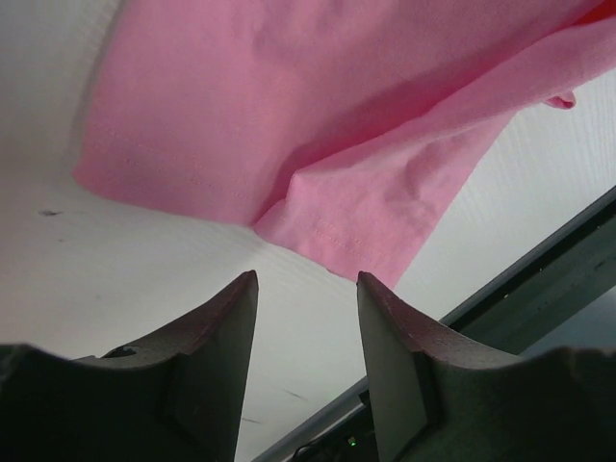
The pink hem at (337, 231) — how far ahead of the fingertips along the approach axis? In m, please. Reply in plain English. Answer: The approach-axis offset between the TCP and the pink hem at (337, 231) is 0.052 m.
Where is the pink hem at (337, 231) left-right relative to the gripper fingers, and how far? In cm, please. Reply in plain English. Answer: To be in line with the pink hem at (337, 231), the fingertips should slide 1.9 cm to the right.
